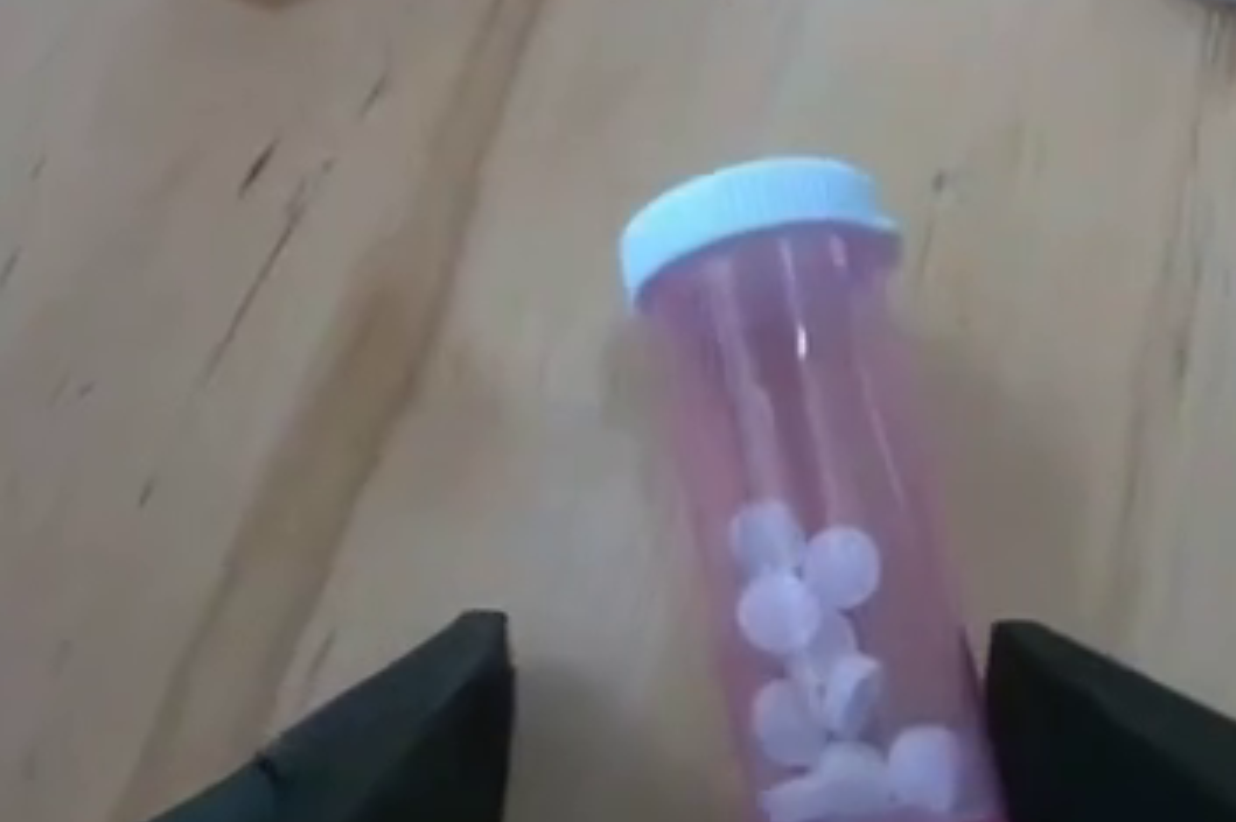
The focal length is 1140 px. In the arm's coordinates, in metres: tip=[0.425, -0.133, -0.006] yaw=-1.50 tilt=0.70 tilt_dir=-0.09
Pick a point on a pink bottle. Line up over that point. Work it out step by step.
Pink bottle: at (807, 652)
Going straight down, the gripper lands at: (770, 675)
Error right in the picture ≈ 0.002 m
Error up in the picture ≈ 0.001 m
Picture right, in the arm's axes = (cos(yaw), sin(yaw)) = (cos(-1.50), sin(-1.50)) = (0.071, -0.997)
Picture up, in the arm's axes = (-sin(yaw), cos(yaw)) = (0.997, 0.071)
Move = error right * picture right + error up * picture up = 0.002 * (0.071, -0.997) + 0.001 * (0.997, 0.071) = (0.001, -0.002) m
Target = tip + move = (0.425, -0.133) + (0.001, -0.002) = (0.426, -0.135) m
Length of the move = sqrt(0.001^2 + (-0.002)^2) = 0.002 m
Lined up before the move (within 0.02 m)? 0.002 < 0.02, so yes
